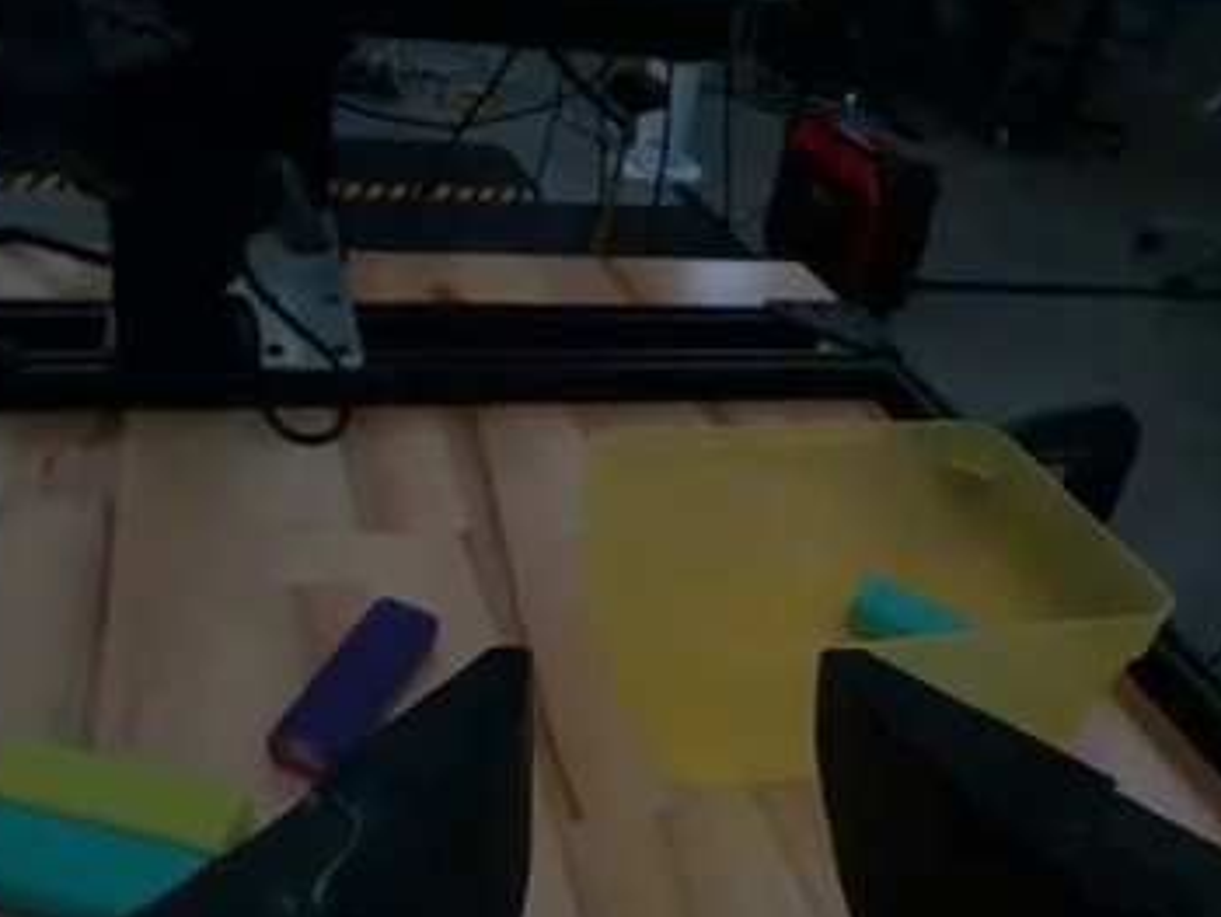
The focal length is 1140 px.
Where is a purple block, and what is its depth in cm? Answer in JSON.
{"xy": [333, 720], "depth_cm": 35.7}
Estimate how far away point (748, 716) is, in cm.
35.2
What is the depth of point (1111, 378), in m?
2.697
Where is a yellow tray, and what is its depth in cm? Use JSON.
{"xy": [751, 521], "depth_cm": 46.2}
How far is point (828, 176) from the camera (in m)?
2.678
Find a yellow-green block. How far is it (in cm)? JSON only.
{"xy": [116, 793], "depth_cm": 31.9}
